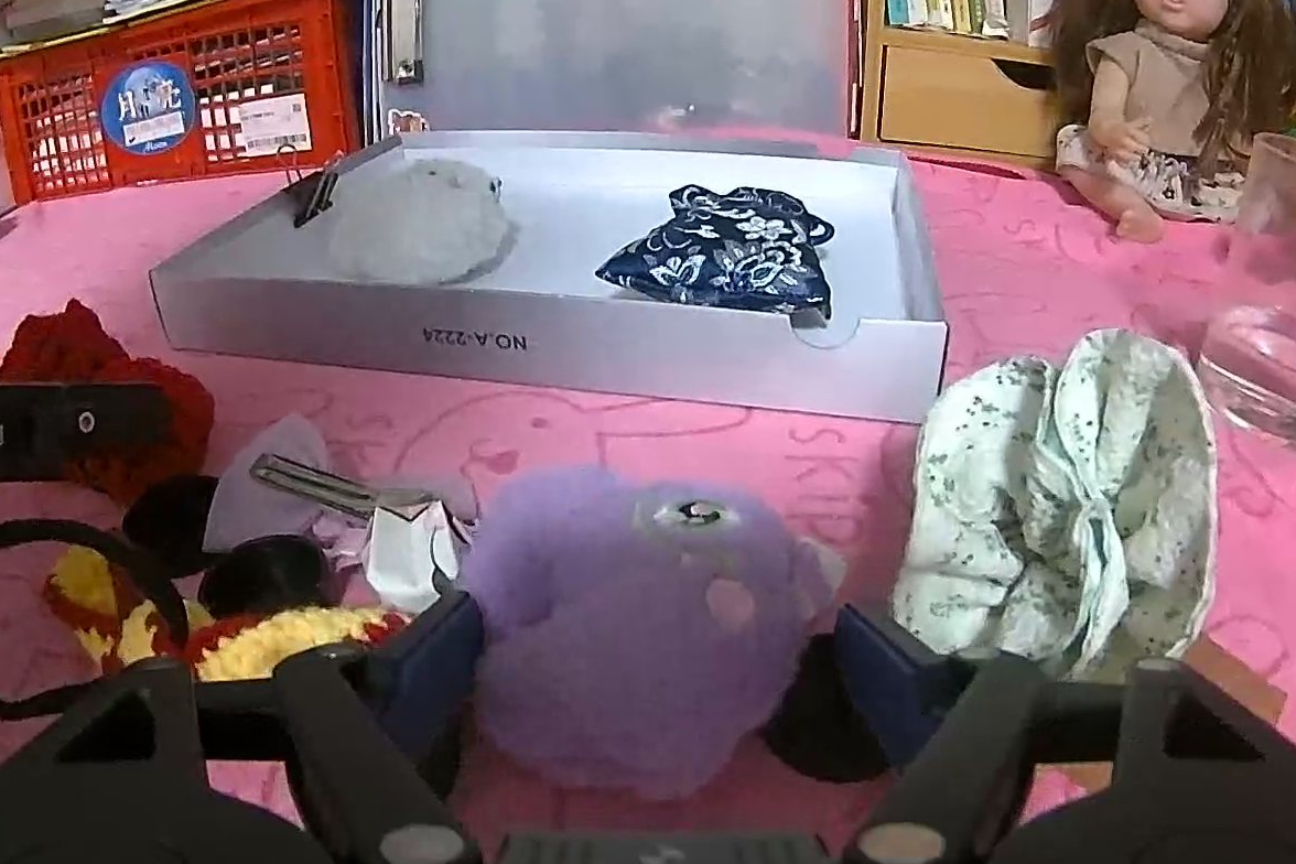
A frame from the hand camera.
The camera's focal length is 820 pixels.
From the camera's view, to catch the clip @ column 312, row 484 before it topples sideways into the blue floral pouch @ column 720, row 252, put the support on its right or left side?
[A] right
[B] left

A

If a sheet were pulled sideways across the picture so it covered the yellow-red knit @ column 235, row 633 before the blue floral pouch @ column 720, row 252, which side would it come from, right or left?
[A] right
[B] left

B

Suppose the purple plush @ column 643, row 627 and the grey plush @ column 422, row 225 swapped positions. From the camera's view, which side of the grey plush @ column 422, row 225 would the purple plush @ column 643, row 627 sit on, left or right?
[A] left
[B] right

A

